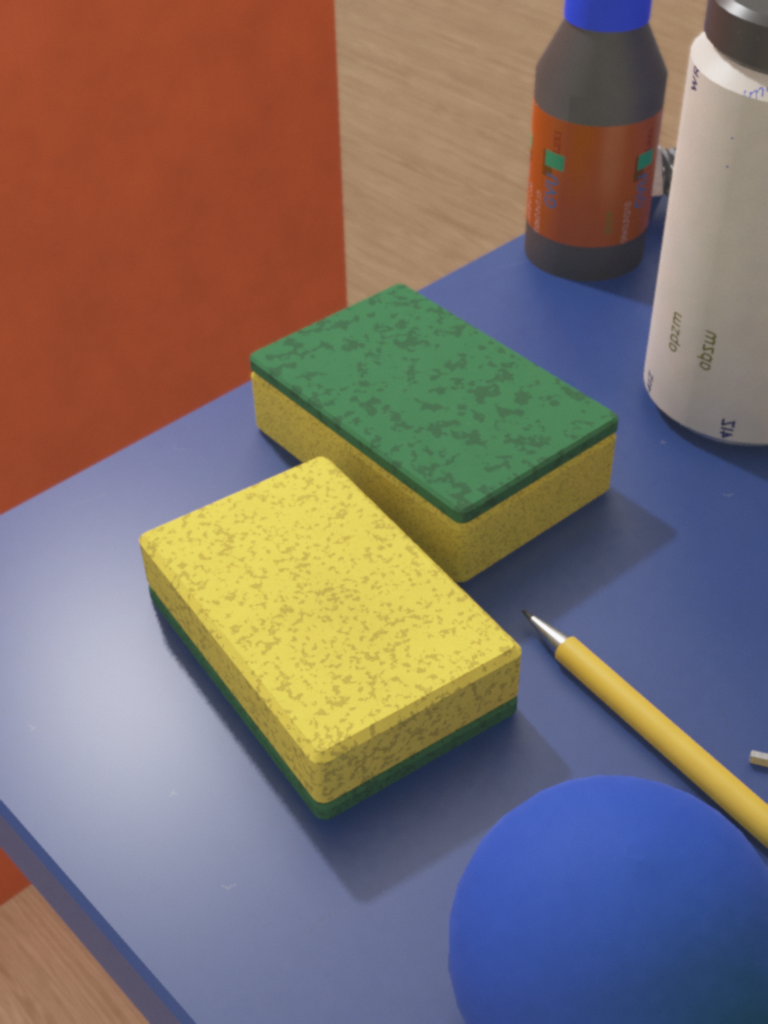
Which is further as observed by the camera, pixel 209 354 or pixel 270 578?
pixel 209 354

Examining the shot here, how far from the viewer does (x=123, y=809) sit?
31.9 centimetres

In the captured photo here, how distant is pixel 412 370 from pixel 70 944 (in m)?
0.816

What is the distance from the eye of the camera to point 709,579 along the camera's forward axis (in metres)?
0.375

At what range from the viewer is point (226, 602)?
336 mm

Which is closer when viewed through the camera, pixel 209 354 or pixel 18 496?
pixel 18 496

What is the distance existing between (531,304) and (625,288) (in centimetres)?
3.8

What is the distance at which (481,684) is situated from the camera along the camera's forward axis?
0.320m

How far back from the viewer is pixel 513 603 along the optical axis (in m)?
0.369

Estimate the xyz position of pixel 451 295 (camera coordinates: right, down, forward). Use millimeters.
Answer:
(26, -83, 490)

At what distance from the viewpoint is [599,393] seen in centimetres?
44.3

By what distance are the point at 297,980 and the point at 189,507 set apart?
6.43 inches

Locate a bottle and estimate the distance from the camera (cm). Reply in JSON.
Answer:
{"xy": [594, 141], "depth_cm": 45.7}

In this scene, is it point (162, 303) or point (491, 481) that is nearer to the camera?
point (491, 481)

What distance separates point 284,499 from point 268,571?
29mm

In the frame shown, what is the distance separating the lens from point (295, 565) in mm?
346

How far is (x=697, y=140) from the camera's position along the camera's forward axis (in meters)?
0.365

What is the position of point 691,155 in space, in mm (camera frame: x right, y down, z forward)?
(88, -103, 370)
